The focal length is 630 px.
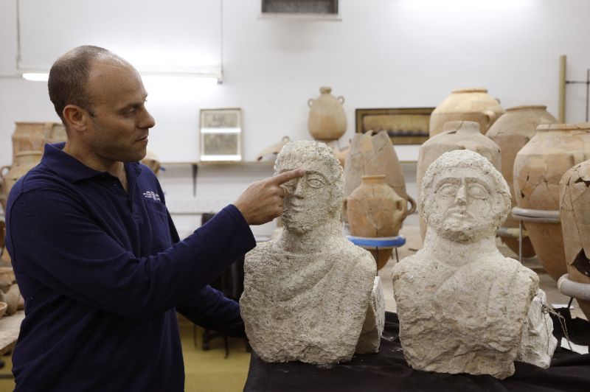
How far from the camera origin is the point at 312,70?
7891 mm

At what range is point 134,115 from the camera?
2.04 m

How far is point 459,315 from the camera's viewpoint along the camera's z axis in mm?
2215

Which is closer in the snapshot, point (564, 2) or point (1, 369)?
point (1, 369)

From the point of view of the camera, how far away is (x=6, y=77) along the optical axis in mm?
7879

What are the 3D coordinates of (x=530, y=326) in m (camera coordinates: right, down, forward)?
(0.89, 0.50, 2.37)

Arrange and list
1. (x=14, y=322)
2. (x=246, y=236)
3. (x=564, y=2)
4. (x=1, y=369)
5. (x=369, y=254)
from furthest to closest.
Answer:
(x=564, y=2), (x=1, y=369), (x=14, y=322), (x=369, y=254), (x=246, y=236)

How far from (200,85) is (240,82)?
0.51m

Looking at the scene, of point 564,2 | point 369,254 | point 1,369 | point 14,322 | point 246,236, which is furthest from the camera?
point 564,2

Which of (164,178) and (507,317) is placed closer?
(507,317)

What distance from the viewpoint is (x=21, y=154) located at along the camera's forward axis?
238 inches

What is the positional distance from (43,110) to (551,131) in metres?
6.27

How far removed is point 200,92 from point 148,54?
789 millimetres

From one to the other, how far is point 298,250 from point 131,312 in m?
0.76

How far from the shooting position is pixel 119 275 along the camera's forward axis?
6.06ft

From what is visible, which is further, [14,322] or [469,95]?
[469,95]

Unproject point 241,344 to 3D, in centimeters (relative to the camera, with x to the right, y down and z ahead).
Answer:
(-49, 135, 568)

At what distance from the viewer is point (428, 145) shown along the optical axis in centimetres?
408

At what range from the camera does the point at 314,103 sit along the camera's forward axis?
758cm

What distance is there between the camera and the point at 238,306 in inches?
99.3

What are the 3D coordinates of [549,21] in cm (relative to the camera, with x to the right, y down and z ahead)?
(318, -218, 780)

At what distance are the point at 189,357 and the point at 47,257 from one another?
3628mm

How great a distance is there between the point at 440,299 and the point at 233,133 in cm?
580
